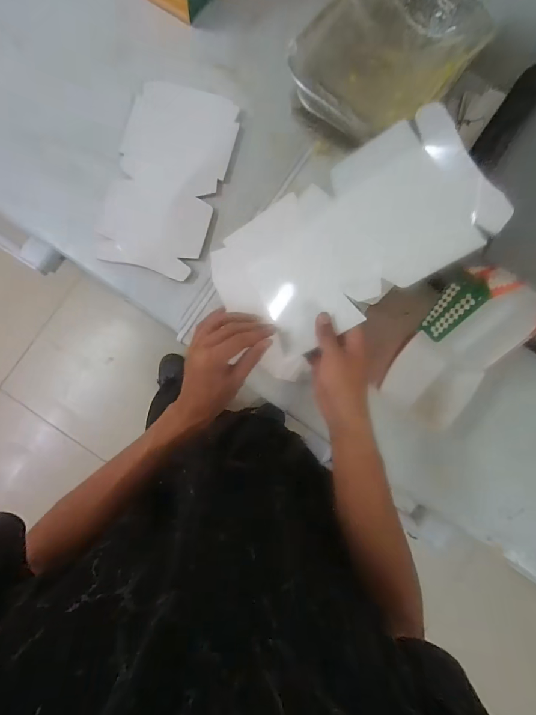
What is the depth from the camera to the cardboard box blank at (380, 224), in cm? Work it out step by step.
Edges: (227, 310), (464, 144)
True size across the view ≈ 34.4 cm
Apparent size = √((464 - 227)² + (310 - 144)²) = 289 px
Focal length ≈ 380 px
Distance = focal length × true size / apparent size = 380 × 34.4 / 289 = 45.2 cm
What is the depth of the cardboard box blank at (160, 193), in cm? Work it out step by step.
Edges: (193, 88), (142, 267)
True size across the view ≈ 31.3 cm
Apparent size = √((193 - 142)² + (267 - 88)²) = 186 px
Distance = focal length × true size / apparent size = 380 × 31.3 / 186 = 63.9 cm
